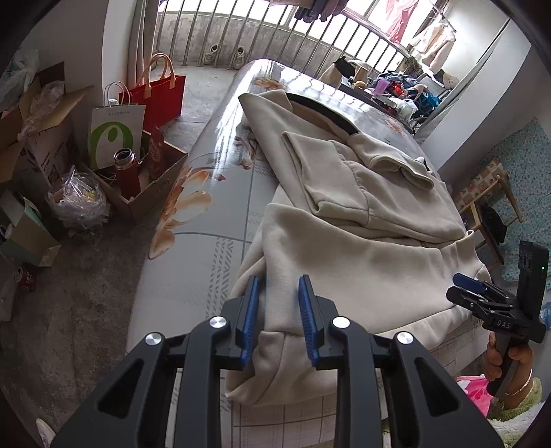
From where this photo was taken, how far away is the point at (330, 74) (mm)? The depth of the point at (330, 74) is 1457 mm.
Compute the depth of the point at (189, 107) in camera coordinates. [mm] Relative to the camera, the point at (189, 107) sits at a depth of 1038 mm.
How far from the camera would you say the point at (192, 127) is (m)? The range from the camera to the point at (192, 127) is 0.940 m.
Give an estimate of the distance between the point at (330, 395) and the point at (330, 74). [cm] The point at (330, 395) and the point at (330, 74) sit about 207.4 cm from each other.
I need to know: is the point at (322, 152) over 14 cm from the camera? yep
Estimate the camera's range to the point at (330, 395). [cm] The z-distance from the camera to the point at (330, 395) is 11.7 cm.
